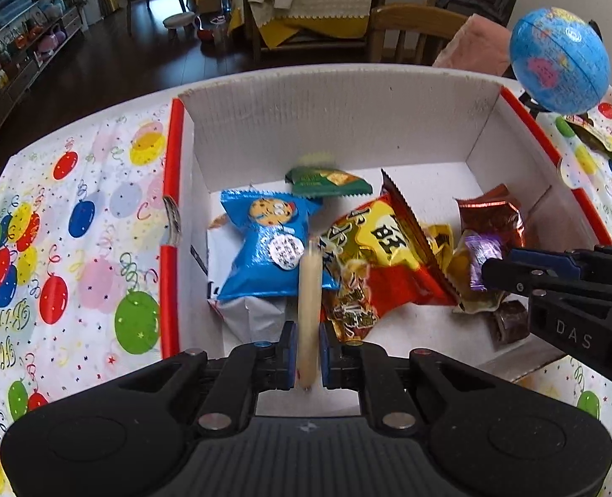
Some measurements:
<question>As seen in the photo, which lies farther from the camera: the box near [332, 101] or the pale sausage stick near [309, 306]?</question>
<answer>the box</answer>
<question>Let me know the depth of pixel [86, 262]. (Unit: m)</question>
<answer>0.235 m</answer>
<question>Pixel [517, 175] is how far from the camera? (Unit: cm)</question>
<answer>22.8 cm</answer>
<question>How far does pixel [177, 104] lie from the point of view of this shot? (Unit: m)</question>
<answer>0.179 m</answer>
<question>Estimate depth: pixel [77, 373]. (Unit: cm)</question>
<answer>18.8 cm</answer>
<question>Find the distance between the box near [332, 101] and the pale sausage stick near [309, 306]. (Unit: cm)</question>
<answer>15.7 cm</answer>
